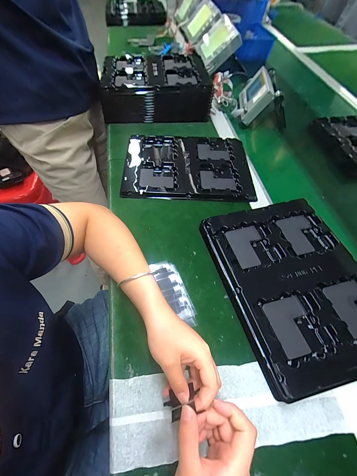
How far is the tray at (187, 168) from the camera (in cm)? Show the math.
Edge pixels: (123, 168), (250, 173)
Physical size ≈ 30.8 cm
Size in pixels = √((250 − 123)² + (173 − 168)²) = 127 px
Focal length ≈ 200 px
Distance = focal length × physical size ÷ size in pixels = 200 × 30.8 ÷ 127 = 48.5 cm
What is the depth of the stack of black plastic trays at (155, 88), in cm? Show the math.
Edge pixels: (100, 89), (212, 87)
Physical size ≈ 33.9 cm
Size in pixels = √((212 − 100)² + (89 − 87)²) = 112 px
Distance = focal length × physical size ÷ size in pixels = 200 × 33.9 ÷ 112 = 60.5 cm
